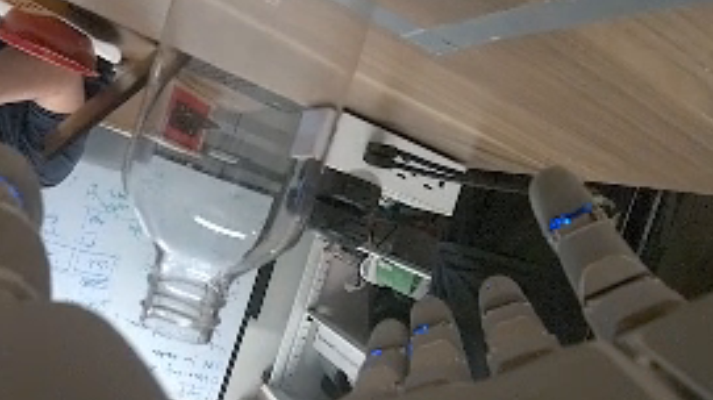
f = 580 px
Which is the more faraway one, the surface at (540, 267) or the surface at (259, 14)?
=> the surface at (540, 267)
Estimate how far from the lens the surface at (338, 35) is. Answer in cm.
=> 18.5cm
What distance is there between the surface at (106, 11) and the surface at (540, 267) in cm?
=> 115.8cm
